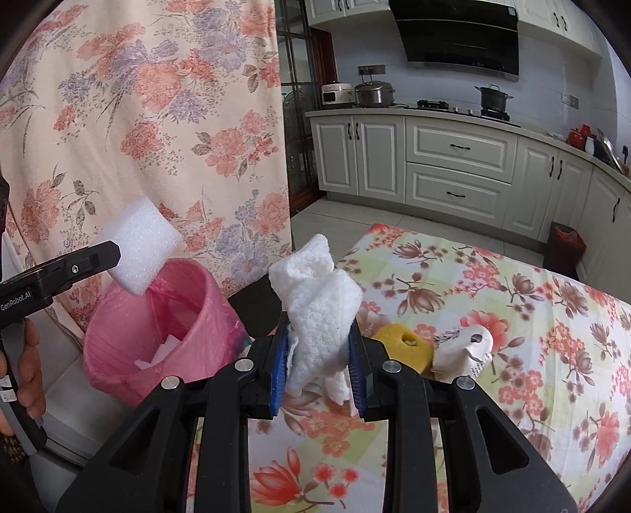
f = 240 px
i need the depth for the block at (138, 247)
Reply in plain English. The block at (138, 247) lies at roughly 14.8 centimeters from the camera.
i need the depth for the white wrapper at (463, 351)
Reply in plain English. The white wrapper at (463, 351) lies at roughly 19.2 centimeters from the camera.
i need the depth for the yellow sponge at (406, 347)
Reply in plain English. The yellow sponge at (406, 347) lies at roughly 23.0 centimeters from the camera.
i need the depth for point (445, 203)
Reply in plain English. Point (445, 203) lies at roughly 144.9 centimeters from the camera.
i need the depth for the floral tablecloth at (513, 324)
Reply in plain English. The floral tablecloth at (513, 324) lies at roughly 24.5 centimeters from the camera.
